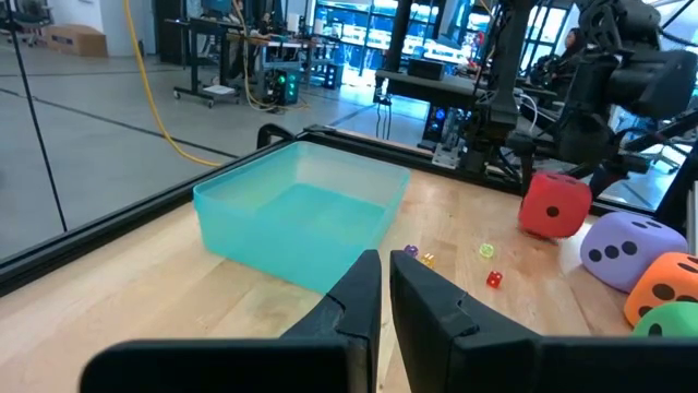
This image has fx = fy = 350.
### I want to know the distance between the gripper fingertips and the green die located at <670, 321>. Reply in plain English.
My estimate: 30.7 cm.

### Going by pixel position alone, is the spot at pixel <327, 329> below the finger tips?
Yes.

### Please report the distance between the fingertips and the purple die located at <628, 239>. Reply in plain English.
Looks like 45.0 cm.

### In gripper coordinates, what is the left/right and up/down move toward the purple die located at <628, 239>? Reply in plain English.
You'd move 32.2 cm to the right and 13.2 cm down.

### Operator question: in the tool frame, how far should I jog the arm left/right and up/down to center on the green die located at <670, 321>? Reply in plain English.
The in-plane displacement from the gripper axis to the green die located at <670, 321> amounts to 24.4 cm to the right and 13.1 cm down.

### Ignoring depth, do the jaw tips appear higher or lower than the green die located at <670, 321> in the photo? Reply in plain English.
In the photo, the jaw tips appear higher than the green die located at <670, 321>.

